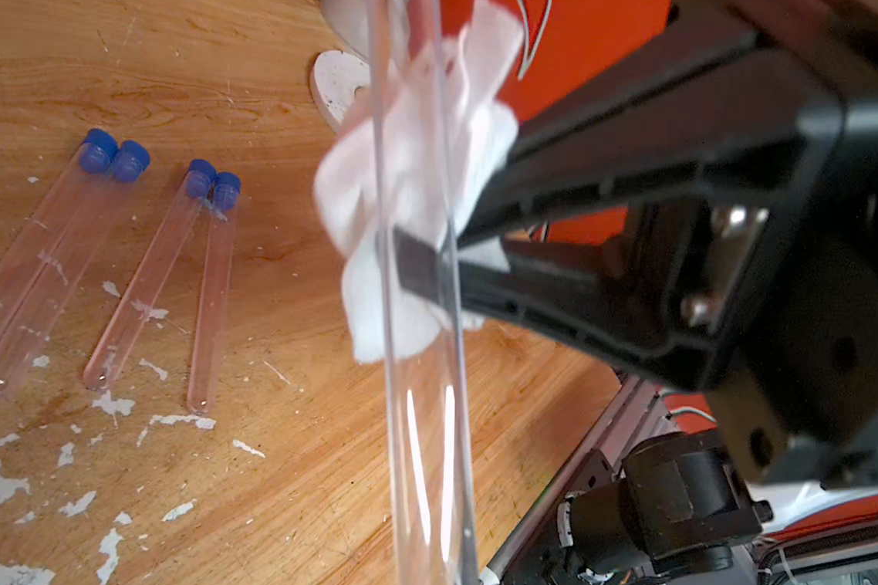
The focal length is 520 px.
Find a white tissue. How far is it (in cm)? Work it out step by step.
Pixel: (476, 59)
Endpoints: (344, 268), (507, 10)
Apparent size = sqrt((507 - 344)^2 + (268 - 10)^2) = 305 px
Real size ≈ 6.2 cm
Distance from the camera = focal length * real size / apparent size = 520 * 6.2 / 305 = 10.6 cm
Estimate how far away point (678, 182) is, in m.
0.096
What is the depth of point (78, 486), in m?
0.229
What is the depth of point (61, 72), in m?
0.309
